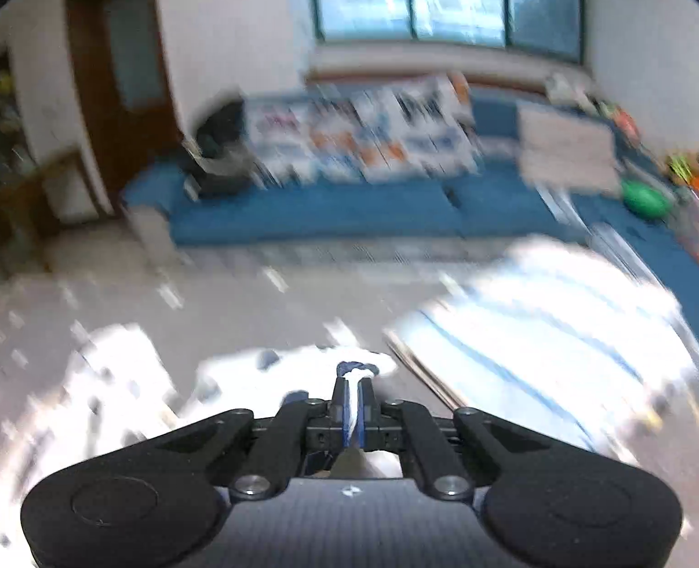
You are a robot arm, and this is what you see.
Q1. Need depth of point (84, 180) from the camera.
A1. Roughly 6.5 ft.

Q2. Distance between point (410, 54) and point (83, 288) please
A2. It's about 7.2 ft.

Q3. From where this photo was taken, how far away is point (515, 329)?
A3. 0.8 ft or so.

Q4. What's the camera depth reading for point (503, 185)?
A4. Close to 4.5 ft.

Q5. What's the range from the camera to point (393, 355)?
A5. Roughly 1.0 ft.

